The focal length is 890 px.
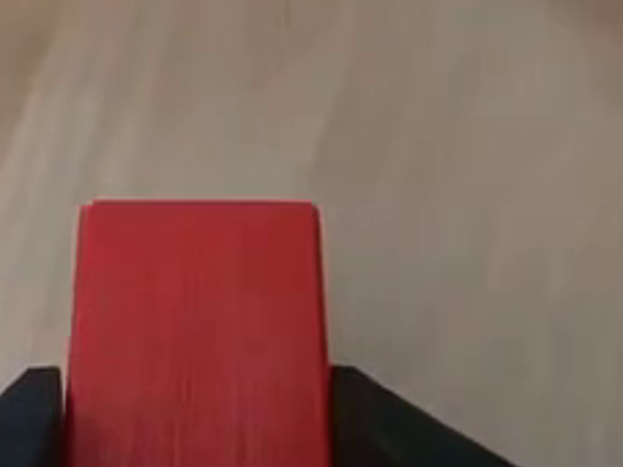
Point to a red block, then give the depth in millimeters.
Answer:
(200, 359), 97 millimeters

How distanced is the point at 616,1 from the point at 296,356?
0.093 meters

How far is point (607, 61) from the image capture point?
0.504ft

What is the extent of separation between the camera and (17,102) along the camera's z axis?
0.438 feet

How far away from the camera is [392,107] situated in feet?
0.472

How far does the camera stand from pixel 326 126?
0.461 ft

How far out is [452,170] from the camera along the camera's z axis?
0.140 meters

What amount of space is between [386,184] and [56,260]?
50 mm

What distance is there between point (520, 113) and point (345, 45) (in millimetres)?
29

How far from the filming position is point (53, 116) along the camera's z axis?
0.134 meters

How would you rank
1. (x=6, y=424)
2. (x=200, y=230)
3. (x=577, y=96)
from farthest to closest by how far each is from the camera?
(x=577, y=96)
(x=200, y=230)
(x=6, y=424)

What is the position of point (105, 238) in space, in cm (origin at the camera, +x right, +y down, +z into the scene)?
(-2.4, 0.1, 10.2)

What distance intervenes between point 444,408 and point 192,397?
41mm

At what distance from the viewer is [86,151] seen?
0.432 ft

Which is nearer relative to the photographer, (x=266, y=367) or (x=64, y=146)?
(x=266, y=367)

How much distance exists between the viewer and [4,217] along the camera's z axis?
0.409ft

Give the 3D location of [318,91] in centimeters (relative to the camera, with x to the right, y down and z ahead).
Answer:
(0.0, -2.2, 14.3)

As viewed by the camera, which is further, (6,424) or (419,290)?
(419,290)
